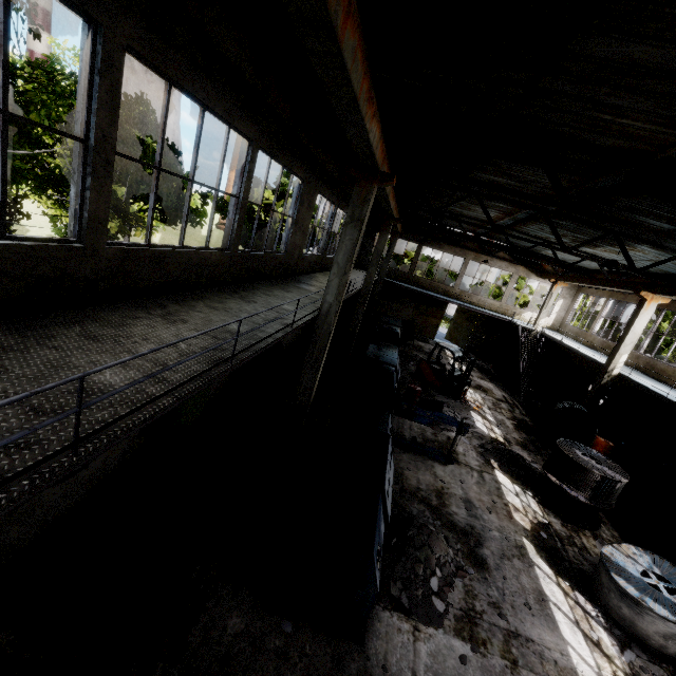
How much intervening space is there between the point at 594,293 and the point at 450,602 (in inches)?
1030

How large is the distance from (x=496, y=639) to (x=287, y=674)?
4.06m

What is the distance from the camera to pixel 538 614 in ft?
23.4

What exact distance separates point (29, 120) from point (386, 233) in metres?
14.5

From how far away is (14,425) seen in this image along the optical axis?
260 centimetres

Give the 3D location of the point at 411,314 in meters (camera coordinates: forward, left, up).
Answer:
(30.56, -6.64, 2.15)

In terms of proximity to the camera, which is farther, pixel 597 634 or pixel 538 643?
pixel 597 634

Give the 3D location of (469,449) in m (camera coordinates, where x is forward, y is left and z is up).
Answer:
(13.15, -5.12, -4.33)

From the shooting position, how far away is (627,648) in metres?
7.01

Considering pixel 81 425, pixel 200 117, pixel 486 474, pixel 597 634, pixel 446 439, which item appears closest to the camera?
pixel 81 425

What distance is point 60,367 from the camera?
3.47 metres

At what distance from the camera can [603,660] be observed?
6598mm

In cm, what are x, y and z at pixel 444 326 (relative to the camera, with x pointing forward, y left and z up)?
(4219, -1325, 138)

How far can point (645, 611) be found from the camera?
23.0ft

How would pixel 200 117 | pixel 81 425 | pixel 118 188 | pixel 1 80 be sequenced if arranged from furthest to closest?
pixel 118 188 → pixel 200 117 → pixel 1 80 → pixel 81 425

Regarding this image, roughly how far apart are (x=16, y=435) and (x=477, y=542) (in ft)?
31.9

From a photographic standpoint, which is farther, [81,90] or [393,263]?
[393,263]

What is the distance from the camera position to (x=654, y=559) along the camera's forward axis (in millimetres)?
8227

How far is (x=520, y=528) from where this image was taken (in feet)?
31.4

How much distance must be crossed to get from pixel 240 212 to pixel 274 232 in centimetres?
2024

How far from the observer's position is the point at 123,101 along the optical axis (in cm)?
1518

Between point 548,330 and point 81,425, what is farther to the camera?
point 548,330

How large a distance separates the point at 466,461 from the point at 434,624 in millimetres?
6665
